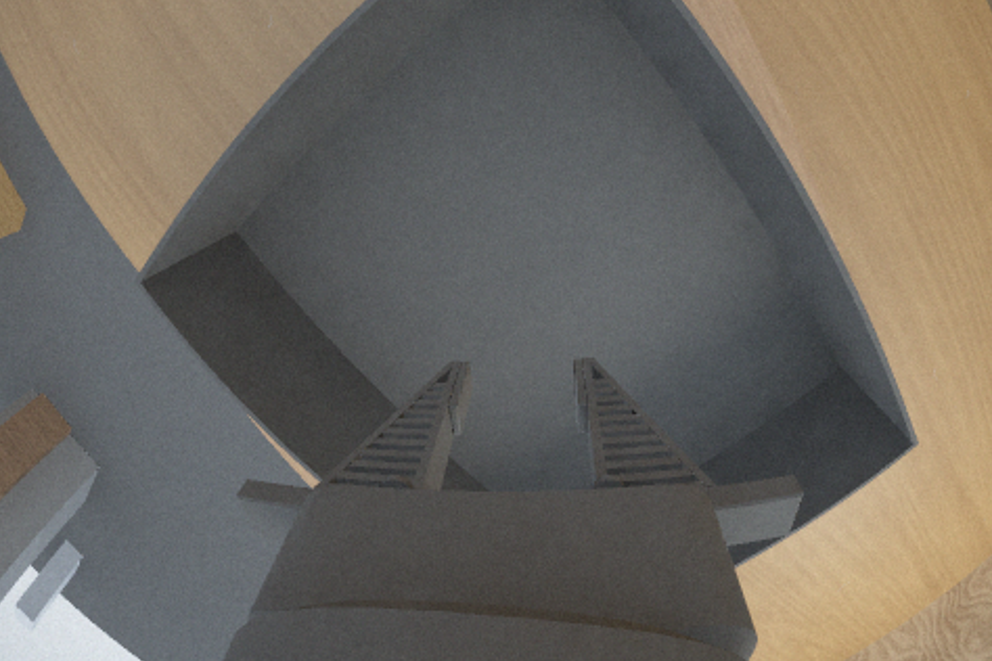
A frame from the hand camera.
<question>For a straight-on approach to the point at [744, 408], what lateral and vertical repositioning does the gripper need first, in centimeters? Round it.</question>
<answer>right by 12, down by 11</answer>
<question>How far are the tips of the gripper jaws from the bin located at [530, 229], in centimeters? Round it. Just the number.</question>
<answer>13</answer>
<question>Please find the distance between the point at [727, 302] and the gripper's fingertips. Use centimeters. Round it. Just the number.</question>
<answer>17</answer>
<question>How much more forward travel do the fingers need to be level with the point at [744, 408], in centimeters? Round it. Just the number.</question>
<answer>12</answer>
